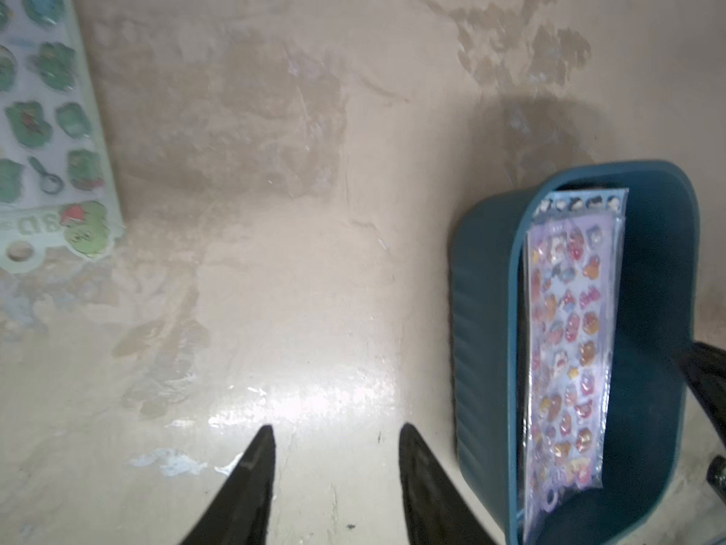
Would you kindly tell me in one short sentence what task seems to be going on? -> The robot seems to be putting sticker sheets into a bin.
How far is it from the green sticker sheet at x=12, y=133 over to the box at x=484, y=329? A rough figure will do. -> Roughly 0.27 m
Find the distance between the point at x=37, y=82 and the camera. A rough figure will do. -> Roughly 0.13 m
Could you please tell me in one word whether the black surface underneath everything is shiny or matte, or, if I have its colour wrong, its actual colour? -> Beige
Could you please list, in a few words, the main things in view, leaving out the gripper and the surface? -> Sticker sheets and a teal bin
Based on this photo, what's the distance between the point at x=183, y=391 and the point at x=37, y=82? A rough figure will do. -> Roughly 0.16 m
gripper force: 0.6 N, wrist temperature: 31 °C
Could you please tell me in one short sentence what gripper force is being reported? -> The reported gripper force is 0.6 N.
